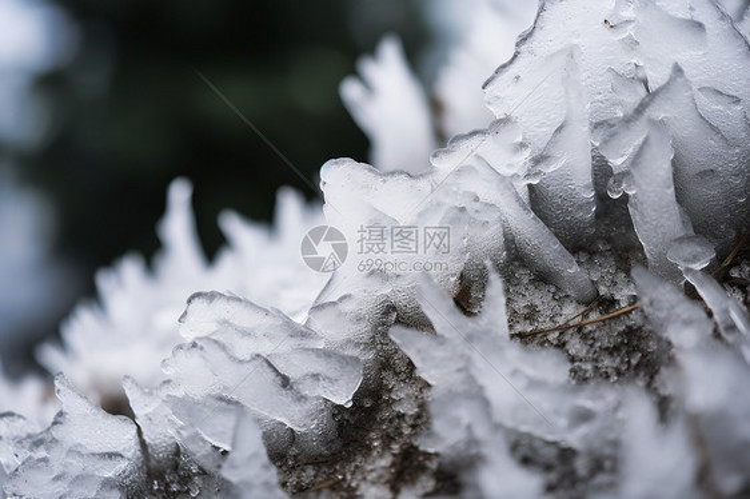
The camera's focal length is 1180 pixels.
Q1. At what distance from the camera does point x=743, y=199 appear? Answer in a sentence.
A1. Point x=743, y=199 lies at roughly 23.5 cm from the camera.

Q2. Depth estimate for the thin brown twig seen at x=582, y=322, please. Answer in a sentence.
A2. The distance between the lens and the thin brown twig seen at x=582, y=322 is 23.7 cm.

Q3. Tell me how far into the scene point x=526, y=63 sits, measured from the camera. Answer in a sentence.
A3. Point x=526, y=63 lies at roughly 23.6 cm from the camera.

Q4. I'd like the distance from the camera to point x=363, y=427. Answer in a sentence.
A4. From where the picture was taken, point x=363, y=427 is about 23.8 cm away.

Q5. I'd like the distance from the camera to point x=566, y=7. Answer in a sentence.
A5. In camera coordinates, point x=566, y=7 has a depth of 23.4 cm.

